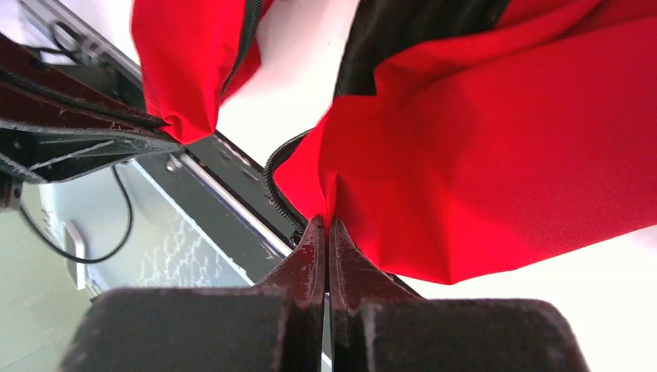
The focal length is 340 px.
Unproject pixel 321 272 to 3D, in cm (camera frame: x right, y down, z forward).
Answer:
(-0.3, 2.3, 8.8)

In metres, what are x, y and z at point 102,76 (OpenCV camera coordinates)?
(-0.269, -0.129, 0.388)

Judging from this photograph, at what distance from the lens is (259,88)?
281 mm

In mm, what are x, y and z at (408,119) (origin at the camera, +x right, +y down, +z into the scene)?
(40, -34, 173)

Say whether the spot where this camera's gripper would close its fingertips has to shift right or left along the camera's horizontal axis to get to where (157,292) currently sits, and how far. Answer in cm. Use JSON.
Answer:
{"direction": "left", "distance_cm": 1.6}

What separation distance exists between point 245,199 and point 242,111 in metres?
0.085

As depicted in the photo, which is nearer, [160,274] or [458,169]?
[458,169]

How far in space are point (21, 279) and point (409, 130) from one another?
1.828 m

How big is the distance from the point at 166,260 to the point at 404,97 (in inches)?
16.57

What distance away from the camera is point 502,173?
17.1cm

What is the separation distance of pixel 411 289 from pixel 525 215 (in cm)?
10.3

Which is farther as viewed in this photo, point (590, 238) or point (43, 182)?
point (43, 182)

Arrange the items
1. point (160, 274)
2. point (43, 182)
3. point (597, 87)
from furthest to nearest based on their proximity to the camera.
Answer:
point (160, 274)
point (43, 182)
point (597, 87)

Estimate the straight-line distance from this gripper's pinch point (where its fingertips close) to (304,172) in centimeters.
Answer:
2.6

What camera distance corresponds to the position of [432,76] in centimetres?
16.6

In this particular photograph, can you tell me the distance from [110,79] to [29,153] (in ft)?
0.839

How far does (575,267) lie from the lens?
17.9 cm

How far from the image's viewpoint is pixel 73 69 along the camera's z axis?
1.213 ft

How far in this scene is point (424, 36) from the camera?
0.176 metres

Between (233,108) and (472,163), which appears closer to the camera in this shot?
(472,163)

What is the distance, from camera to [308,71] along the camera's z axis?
9.78 inches

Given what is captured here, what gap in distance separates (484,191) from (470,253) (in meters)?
0.036

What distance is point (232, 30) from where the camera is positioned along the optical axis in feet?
0.650

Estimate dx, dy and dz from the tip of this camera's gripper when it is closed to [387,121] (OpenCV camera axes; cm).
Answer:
(3.0, -5.0, 2.1)

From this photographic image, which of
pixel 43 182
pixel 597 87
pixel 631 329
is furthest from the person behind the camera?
pixel 43 182

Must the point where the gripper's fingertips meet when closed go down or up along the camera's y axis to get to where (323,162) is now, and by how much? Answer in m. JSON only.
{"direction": "up", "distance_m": 0.027}

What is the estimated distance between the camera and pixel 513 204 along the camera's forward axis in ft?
0.572
